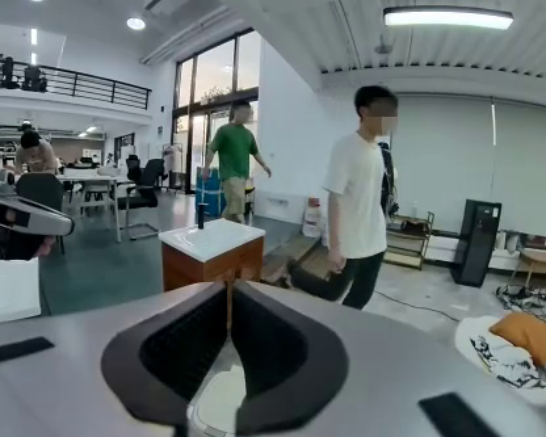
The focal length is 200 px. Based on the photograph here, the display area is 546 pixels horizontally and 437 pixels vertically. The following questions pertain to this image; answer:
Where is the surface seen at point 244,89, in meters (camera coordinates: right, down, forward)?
(-0.574, -3.021, 4.062)

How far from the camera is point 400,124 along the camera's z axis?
9.066 ft

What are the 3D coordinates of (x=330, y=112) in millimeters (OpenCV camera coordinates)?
(1036, -1773, 3125)

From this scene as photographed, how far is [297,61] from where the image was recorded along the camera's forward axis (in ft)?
7.141

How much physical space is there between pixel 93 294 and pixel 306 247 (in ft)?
7.847

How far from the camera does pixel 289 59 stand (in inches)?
84.41

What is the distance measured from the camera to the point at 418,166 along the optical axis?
2774mm

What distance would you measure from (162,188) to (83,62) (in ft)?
16.280

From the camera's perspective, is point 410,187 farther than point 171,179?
No

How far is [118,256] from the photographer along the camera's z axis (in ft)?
5.147

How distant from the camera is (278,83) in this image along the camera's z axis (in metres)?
3.379

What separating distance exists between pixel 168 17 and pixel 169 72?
203.6 centimetres

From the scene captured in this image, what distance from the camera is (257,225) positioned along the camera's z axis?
11.198 ft

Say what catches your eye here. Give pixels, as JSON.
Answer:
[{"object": "bin", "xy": [219, 402]}]

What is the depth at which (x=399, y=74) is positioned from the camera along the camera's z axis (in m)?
2.423

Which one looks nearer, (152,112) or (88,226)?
(88,226)

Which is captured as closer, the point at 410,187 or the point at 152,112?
the point at 410,187

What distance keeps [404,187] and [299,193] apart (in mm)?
1731
